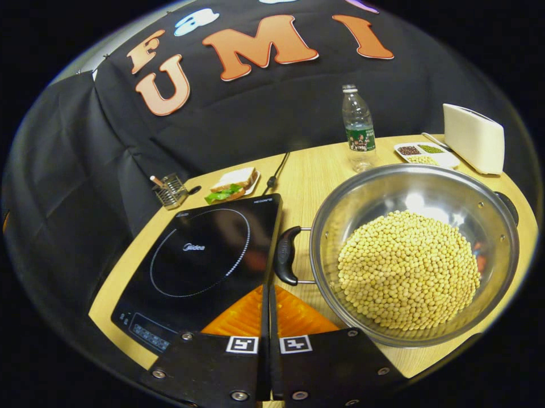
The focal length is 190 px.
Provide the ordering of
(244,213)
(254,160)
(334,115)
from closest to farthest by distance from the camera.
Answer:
(244,213), (334,115), (254,160)

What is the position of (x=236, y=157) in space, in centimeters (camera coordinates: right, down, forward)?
(-15.1, -22.6, 73.8)

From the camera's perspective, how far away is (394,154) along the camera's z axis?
0.39 metres

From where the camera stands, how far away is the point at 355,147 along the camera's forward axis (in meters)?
0.34

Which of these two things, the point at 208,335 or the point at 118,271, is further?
the point at 118,271

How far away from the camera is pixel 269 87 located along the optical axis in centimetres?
52.3

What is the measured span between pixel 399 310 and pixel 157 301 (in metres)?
0.30

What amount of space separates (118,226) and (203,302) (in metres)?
0.83

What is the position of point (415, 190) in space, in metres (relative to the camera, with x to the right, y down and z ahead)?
(0.235, -0.027, 0.230)

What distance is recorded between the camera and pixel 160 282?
211mm

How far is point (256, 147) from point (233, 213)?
0.48 metres

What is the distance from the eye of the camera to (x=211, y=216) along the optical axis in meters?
0.32

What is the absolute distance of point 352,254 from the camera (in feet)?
0.69

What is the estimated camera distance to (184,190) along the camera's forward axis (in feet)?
1.83

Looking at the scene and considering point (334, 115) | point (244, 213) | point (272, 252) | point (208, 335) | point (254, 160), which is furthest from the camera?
point (254, 160)

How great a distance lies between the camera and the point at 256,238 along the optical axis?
242 mm

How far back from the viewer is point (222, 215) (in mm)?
308

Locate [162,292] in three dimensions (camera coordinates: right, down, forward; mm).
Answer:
(-156, 143, 194)

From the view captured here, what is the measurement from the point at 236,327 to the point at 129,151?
1.10 meters

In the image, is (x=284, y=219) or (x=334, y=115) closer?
(x=284, y=219)

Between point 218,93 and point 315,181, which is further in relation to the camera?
point 218,93

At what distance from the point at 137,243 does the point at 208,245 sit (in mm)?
334

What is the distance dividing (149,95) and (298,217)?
3.060 feet
